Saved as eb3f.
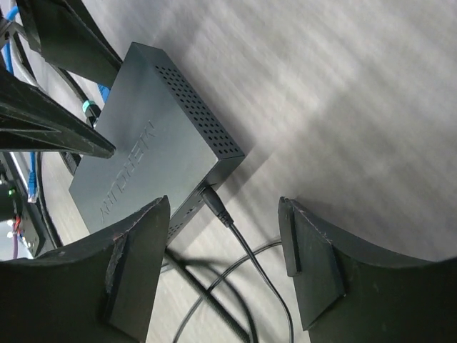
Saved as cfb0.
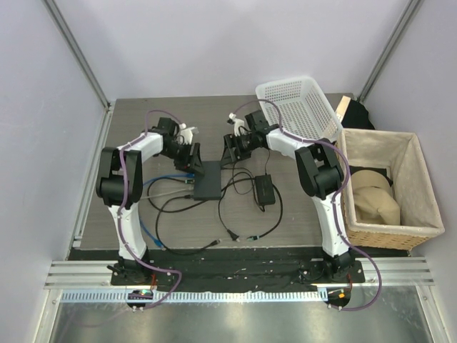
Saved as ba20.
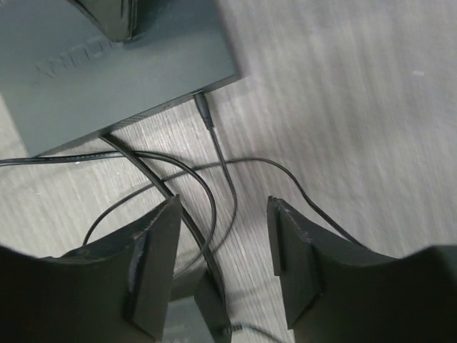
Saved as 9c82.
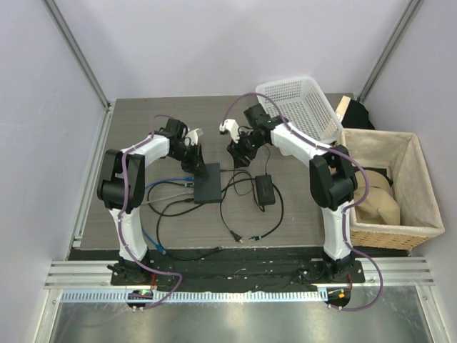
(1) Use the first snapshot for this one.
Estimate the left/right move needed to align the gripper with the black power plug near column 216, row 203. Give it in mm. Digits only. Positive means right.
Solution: -5
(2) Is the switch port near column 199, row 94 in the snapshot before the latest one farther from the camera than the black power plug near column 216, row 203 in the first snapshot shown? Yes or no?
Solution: Yes.
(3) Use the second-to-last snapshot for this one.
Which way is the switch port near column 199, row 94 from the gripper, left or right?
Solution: left
